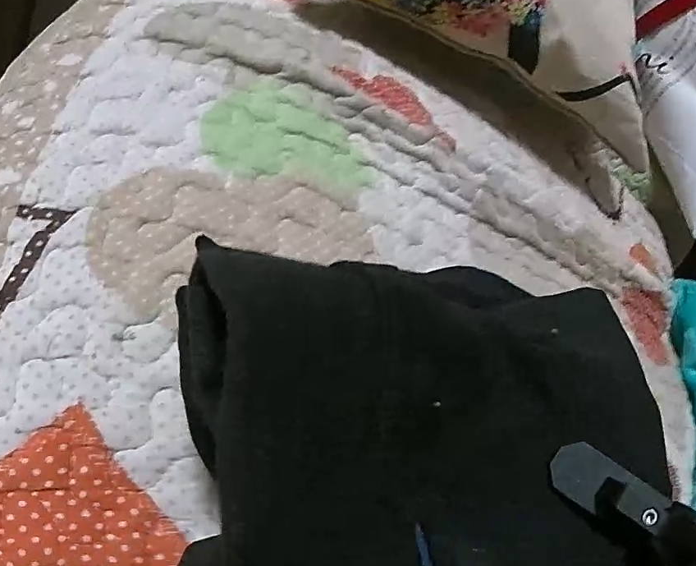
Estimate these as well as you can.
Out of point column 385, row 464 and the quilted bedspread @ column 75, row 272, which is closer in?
point column 385, row 464
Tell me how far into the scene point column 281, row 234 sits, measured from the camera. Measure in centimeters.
22.1 cm
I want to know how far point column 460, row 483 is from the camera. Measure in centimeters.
14.2 cm
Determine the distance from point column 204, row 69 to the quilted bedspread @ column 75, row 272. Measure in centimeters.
14.8 cm
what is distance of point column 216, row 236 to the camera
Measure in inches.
7.9 in
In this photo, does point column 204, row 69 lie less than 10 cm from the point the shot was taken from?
no
